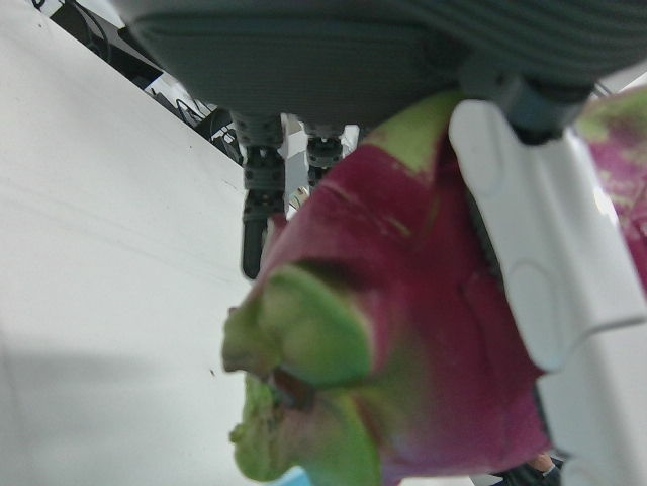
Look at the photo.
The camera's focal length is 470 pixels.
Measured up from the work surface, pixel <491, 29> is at 25.5 cm.
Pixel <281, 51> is 22.9 cm above the work surface.
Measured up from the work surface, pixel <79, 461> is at 0.0 cm.
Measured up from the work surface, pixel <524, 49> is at 25.7 cm.
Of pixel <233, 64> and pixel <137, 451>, pixel <137, 451> is lower.
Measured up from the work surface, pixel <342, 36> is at 23.9 cm.
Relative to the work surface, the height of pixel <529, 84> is 25.6 cm.
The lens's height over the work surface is 23.0 cm.
